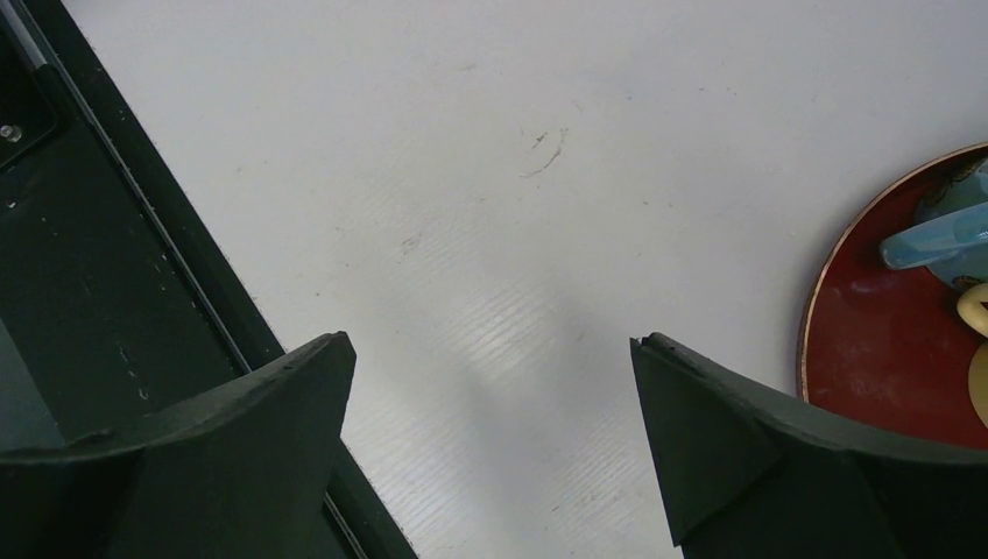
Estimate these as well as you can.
[request] Suppose the lens faces south horizontally: is the red plate at <887, 340> more to the east or west of the image centre?
[reply] west
[request] If the robot turns its camera a little to the right, does the red plate at <887, 340> move toward the middle of the view?
[reply] yes
